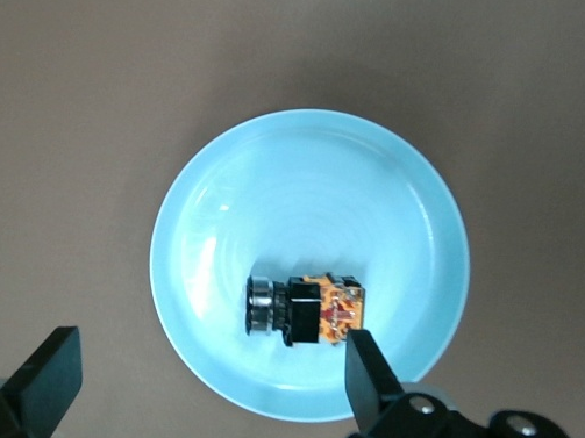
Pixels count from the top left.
- In the image from the wrist camera, what shift lines the gripper up on the blue plate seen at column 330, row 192? Roughly is fine.
- Move 65 mm to the right and 47 mm up to align with the blue plate.
- How far to go forward till I'm level with the blue plate? Roughly is fine.
- 114 mm.
